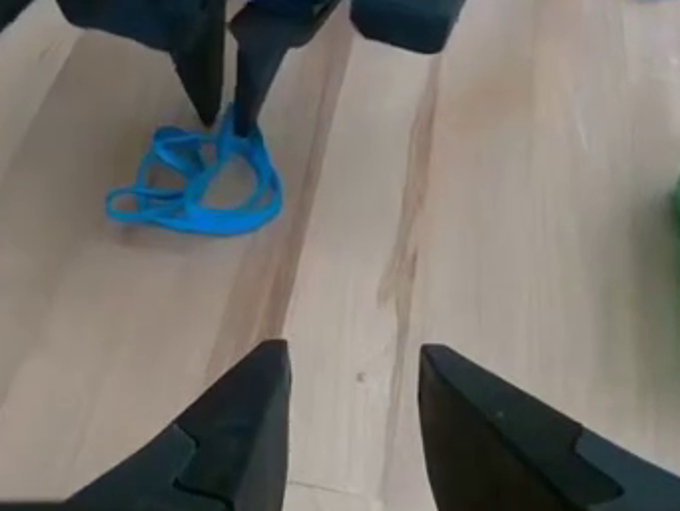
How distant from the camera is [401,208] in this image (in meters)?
0.281

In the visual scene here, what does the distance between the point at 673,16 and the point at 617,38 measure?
4.0 centimetres

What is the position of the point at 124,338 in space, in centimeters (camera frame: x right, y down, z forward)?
(-8.2, 3.2, 24.1)

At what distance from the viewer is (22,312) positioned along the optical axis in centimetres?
24.3

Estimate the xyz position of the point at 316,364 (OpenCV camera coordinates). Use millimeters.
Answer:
(-9, 41, 241)

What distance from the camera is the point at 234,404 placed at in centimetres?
7.9

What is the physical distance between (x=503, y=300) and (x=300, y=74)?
0.149m

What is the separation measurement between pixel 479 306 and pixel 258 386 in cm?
18.6

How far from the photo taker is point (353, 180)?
0.288 meters

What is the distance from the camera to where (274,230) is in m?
0.271

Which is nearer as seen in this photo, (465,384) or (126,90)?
(465,384)

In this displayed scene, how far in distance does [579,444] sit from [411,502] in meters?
0.157

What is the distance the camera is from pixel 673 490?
0.063 meters

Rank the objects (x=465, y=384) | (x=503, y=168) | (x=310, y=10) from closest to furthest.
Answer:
1. (x=465, y=384)
2. (x=310, y=10)
3. (x=503, y=168)

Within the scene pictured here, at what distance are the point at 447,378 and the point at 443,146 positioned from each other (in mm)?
223

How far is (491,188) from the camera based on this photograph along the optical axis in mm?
289

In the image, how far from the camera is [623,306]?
26.2 cm

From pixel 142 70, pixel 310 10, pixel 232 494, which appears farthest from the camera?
pixel 142 70

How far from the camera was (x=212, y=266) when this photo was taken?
0.260m

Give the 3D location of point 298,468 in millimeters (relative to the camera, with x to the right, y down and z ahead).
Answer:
(-15, 73, 221)

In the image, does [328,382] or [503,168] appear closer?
[328,382]

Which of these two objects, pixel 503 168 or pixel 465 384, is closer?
pixel 465 384

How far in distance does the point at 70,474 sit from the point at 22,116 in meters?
0.173
